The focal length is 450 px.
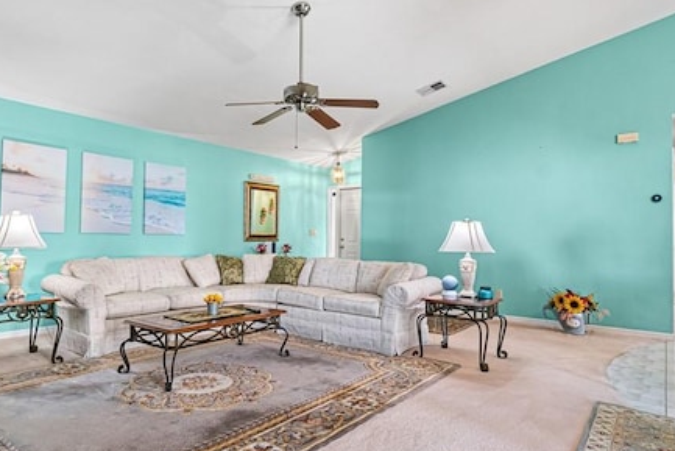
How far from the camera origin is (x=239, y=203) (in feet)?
23.8

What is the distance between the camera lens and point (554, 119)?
6103mm

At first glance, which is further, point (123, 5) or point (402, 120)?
point (402, 120)

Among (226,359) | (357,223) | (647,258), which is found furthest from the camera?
(357,223)

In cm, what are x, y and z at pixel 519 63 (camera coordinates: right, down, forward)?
(226, -204, 593)

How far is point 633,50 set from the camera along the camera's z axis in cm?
567

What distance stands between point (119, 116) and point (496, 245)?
5.26 metres

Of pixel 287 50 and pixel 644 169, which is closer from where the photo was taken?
pixel 287 50

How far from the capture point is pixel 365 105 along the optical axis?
3.75 meters

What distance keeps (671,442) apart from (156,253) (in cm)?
546

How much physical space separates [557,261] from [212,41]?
4.91 m

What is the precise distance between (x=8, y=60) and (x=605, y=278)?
6.80 m

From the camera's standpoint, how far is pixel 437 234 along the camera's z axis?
22.6 feet

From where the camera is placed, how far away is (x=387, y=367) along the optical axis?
150 inches

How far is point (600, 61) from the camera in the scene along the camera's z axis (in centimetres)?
584

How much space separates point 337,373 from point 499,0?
365 cm

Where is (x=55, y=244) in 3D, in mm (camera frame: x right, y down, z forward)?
(-3214, 213, 4738)

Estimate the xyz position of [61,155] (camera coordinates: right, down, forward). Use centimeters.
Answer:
(-318, -81, 480)

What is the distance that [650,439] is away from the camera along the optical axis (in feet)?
8.61

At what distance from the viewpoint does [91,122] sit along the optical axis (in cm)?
511

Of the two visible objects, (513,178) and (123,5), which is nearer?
(123,5)

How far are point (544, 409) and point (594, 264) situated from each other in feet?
11.1

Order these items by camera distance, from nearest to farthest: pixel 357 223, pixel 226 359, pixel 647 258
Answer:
pixel 226 359 → pixel 647 258 → pixel 357 223
